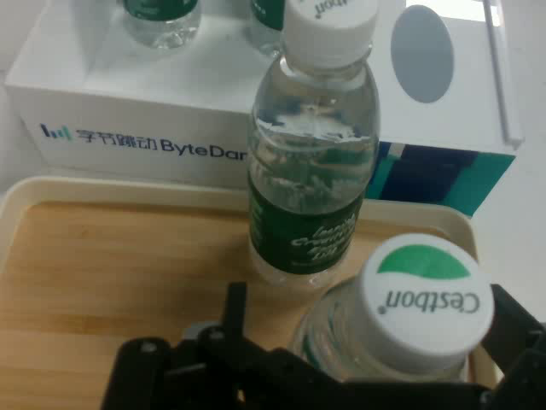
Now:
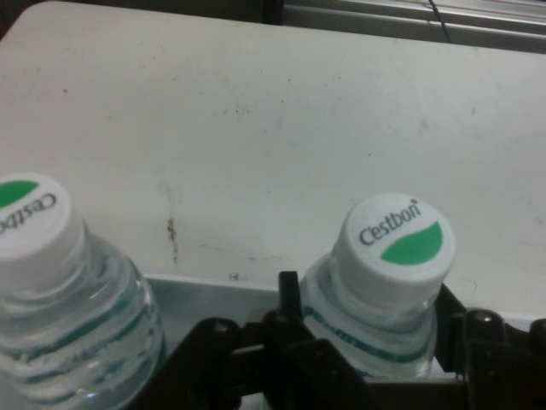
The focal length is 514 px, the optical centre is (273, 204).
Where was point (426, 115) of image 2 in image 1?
out of view
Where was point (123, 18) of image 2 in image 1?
out of view
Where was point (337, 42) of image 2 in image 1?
out of view
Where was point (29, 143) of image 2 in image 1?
out of view
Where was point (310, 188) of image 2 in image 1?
out of view
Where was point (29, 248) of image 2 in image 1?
out of view
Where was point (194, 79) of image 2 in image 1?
out of view
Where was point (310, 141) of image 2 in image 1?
out of view
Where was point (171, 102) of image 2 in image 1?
out of view
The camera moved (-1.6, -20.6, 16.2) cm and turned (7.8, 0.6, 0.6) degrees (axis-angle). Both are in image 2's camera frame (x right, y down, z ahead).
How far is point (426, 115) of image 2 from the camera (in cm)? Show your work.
In image 1: out of view, so can't triangulate
Estimated depth ~ 46.2 cm
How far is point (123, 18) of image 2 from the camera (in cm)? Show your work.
In image 1: out of view, so can't triangulate
Estimated depth ~ 53.6 cm
